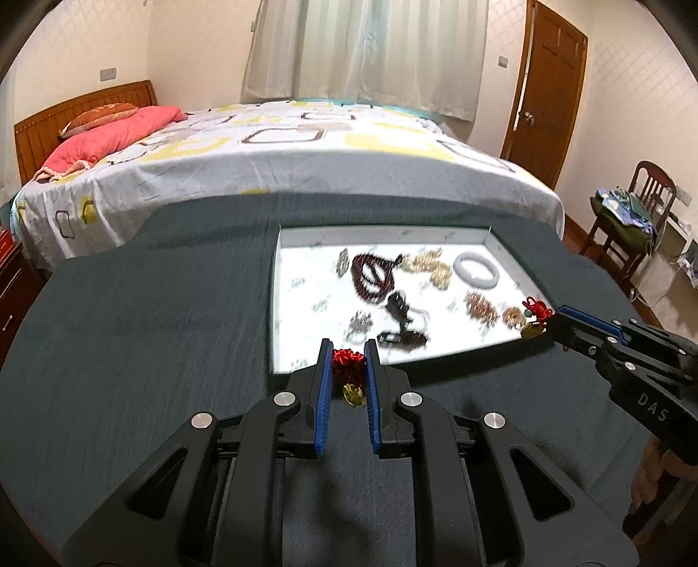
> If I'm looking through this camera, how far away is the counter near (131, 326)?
Approx. 0.225 m
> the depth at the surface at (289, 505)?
Approx. 0.135 m
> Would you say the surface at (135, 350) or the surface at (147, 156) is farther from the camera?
The surface at (147, 156)
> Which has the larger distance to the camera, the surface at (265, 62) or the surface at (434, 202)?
The surface at (265, 62)
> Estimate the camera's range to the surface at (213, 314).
Approx. 0.256 m
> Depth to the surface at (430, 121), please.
Approx. 1.638 m
